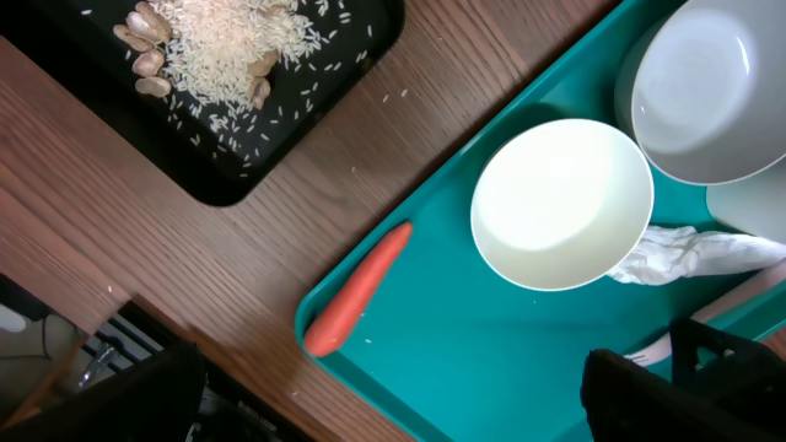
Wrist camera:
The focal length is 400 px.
Sliding the small white bowl @ (x=563, y=197) over to the round white bowl @ (x=700, y=102) would move it in the image in this vertical direction: up.
In the frame, the round white bowl @ (x=700, y=102) relative to the orange carrot is on the right.
From the small white bowl @ (x=563, y=197), the jaws are off to the left as seen in the photo.
